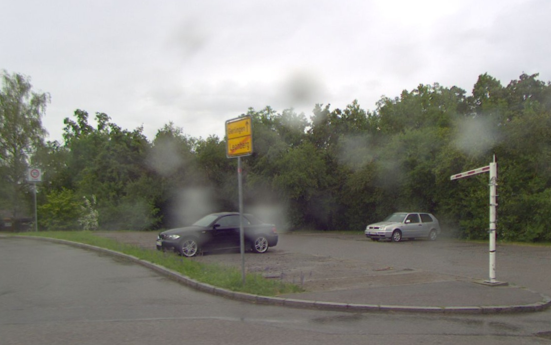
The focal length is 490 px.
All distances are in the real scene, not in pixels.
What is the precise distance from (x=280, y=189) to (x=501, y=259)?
19710 millimetres

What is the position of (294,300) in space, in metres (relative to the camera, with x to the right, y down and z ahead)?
(0.31, 1.97, 7.78)

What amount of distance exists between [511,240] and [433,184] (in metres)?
6.03

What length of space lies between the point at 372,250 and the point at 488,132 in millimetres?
14616

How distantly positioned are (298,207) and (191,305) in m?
25.9

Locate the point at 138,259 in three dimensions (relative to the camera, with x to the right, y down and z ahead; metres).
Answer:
(-3.42, 2.09, 12.15)

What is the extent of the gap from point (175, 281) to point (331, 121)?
27.3 metres

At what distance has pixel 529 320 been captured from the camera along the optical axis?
23.4 feet

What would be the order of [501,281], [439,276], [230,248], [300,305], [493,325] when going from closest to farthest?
[493,325], [300,305], [501,281], [439,276], [230,248]

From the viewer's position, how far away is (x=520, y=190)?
2330 cm

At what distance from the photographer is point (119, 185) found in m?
37.6

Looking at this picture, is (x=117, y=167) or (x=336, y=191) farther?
(x=117, y=167)

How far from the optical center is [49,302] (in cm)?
712

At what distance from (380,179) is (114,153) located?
2067cm

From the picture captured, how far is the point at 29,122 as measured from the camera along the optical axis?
43.4 meters

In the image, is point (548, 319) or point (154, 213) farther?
point (154, 213)

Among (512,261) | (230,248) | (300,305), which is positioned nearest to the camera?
(300,305)

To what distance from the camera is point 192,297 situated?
25.7 feet

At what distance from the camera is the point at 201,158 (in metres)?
34.5

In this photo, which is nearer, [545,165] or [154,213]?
[545,165]

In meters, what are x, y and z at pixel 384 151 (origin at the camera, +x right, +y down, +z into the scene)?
(6.33, -1.16, 29.05)

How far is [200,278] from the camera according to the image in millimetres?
9114

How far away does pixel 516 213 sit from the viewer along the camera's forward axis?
24131 mm
